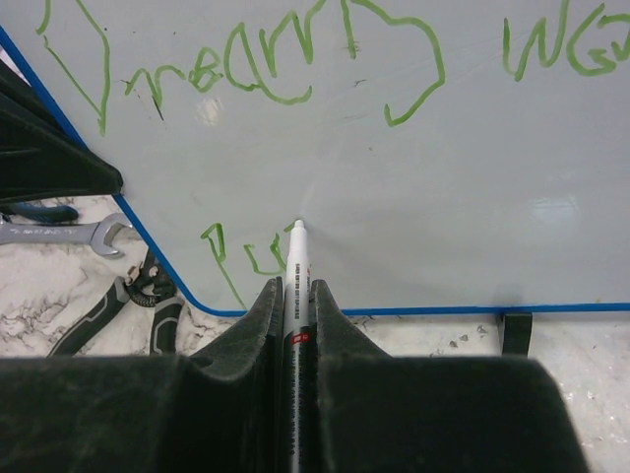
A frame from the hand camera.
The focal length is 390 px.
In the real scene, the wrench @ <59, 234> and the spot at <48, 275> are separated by 1.6 inches, point to point.
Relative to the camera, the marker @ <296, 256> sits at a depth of 6.4 inches.
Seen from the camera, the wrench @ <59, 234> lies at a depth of 14.6 inches.
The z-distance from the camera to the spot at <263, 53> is 5.6 inches.
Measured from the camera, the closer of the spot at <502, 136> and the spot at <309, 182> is the spot at <502, 136>.
